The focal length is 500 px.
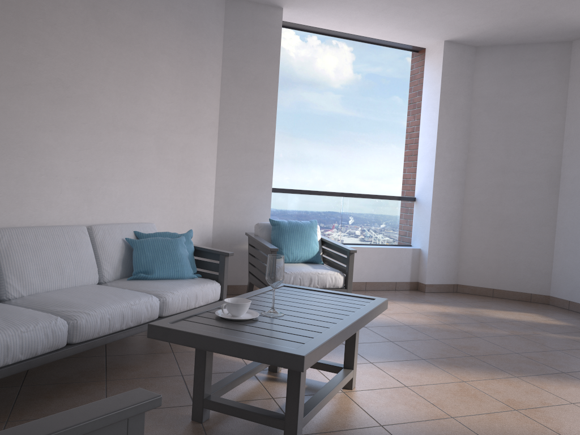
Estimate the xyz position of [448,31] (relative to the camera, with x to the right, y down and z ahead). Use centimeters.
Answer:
(170, -200, 541)

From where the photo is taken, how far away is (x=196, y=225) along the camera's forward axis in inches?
184

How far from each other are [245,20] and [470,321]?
3558 millimetres

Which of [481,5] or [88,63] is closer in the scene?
[88,63]

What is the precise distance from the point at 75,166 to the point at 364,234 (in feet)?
11.5

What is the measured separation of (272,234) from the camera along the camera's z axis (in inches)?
183

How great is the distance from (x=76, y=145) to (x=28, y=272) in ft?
3.23

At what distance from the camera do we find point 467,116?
5.90m

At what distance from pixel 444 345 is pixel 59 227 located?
9.13 ft

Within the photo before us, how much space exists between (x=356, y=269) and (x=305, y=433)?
3558 mm

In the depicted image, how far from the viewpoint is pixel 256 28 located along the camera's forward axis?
495 cm

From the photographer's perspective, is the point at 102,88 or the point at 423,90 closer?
the point at 102,88

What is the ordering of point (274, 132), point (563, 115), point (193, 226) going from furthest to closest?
point (563, 115) → point (274, 132) → point (193, 226)

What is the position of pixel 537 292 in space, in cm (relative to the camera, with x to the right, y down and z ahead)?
(279, 84, 565)

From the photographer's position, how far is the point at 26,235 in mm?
2836

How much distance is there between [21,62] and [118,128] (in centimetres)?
85

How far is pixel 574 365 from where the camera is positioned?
344 cm

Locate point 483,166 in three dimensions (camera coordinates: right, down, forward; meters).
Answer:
(2.26, -0.59, 5.86)

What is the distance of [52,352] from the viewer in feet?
7.66

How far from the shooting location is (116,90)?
365cm

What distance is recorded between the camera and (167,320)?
2160mm

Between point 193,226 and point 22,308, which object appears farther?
point 193,226

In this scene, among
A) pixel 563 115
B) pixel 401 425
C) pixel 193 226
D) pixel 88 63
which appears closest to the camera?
pixel 401 425
